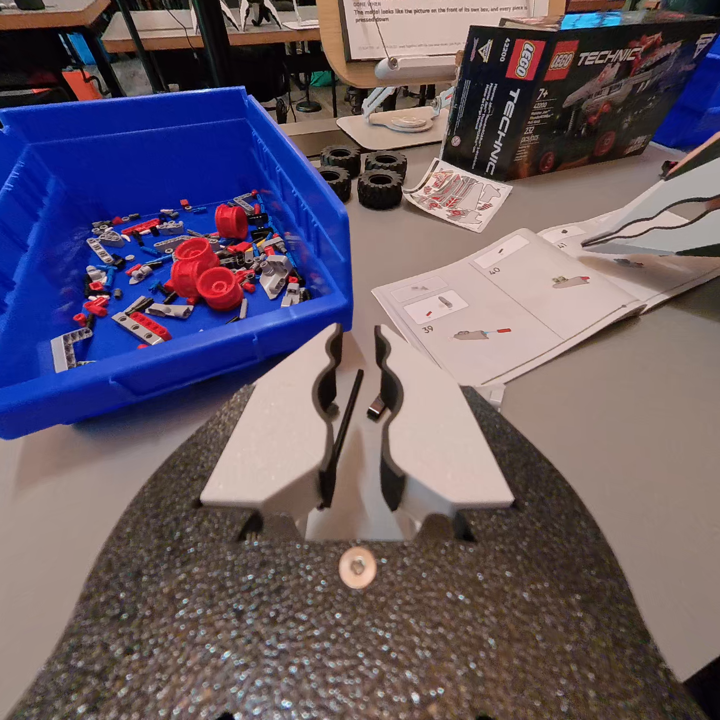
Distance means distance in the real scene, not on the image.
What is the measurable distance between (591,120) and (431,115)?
279mm

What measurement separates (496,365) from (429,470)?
0.587 feet

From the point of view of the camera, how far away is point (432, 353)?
0.764ft

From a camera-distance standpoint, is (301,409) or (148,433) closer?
(301,409)

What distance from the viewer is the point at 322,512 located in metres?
0.167

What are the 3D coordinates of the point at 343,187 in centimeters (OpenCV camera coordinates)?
(-2.0, -20.6, 36.1)

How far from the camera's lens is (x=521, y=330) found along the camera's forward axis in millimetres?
245

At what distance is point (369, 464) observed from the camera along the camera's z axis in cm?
18.3

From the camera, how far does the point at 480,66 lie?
344 millimetres

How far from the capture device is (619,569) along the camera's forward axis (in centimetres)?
5.4

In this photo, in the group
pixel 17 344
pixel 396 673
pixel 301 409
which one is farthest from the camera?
pixel 17 344

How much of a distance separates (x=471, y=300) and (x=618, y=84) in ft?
1.196

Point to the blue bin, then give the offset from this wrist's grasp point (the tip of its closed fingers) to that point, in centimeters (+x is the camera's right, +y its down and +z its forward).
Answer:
[195, 362], offset (-9.6, 1.6, 2.4)

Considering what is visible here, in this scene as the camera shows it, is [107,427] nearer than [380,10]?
Yes

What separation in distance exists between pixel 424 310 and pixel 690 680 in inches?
9.49

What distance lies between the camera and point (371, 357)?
23.3 centimetres

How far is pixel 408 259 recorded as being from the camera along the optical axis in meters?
0.307

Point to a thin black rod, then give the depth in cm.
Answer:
(349, 405), 20.3 cm

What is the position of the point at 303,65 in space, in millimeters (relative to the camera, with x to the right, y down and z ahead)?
(-252, -1320, 1356)
